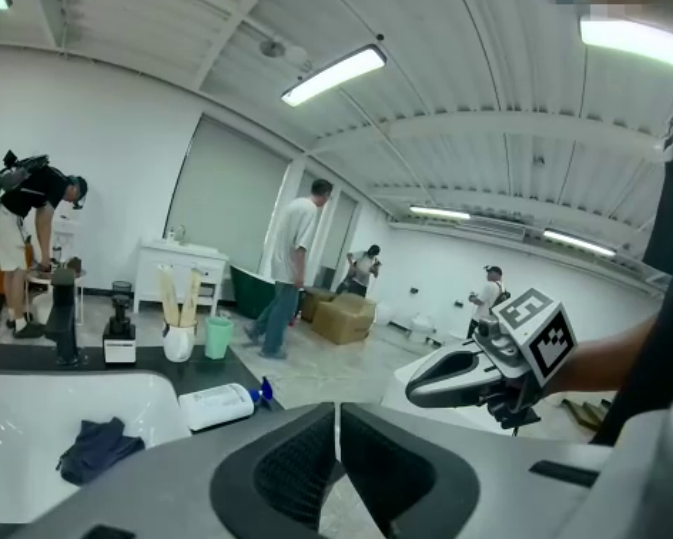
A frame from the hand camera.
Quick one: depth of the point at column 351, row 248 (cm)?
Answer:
468.2 centimetres
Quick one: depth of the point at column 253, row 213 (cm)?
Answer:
321.7 centimetres
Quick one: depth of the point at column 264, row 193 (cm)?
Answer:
328.2 centimetres
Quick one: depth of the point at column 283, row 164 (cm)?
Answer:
340.2 centimetres
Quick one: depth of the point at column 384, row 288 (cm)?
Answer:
513.5 centimetres
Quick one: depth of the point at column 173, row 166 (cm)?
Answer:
217.6 centimetres
